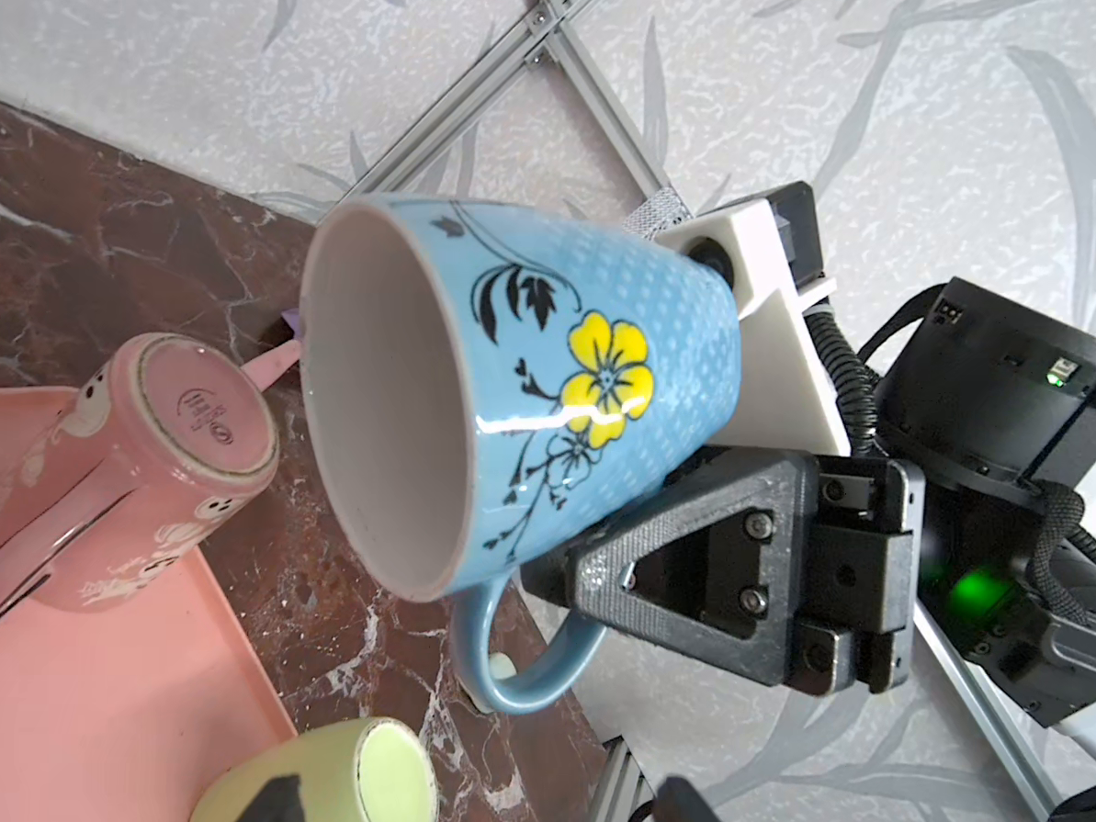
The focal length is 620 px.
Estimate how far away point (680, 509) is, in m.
0.17
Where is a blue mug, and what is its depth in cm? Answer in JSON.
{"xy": [523, 356], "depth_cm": 10.9}
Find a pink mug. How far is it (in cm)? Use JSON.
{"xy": [155, 456], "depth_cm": 25.7}
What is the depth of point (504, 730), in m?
0.57
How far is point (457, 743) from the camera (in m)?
0.51
